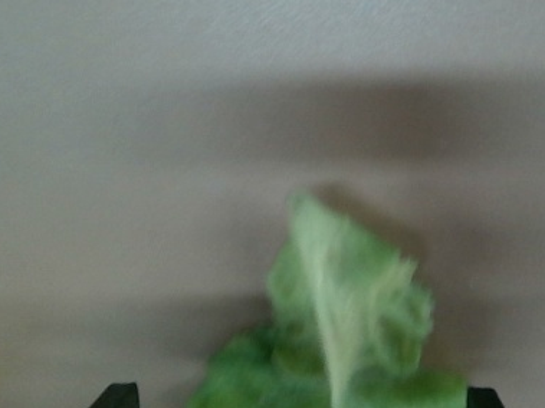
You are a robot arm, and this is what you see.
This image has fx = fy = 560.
depth at the surface at <403, 59>: 18.5 cm
depth at the surface at <170, 262>: 22.3 cm
depth at the surface at <6, 367>: 24.9 cm
depth at the surface at <325, 338>: 18.8 cm
depth at the surface at <539, 130>: 18.4 cm
depth at the surface at <229, 339>: 22.9 cm
estimated depth of the surface at <535, 341>: 20.8 cm
the surface at <325, 338> ↔ the surface at <229, 339> distance: 5.5 cm
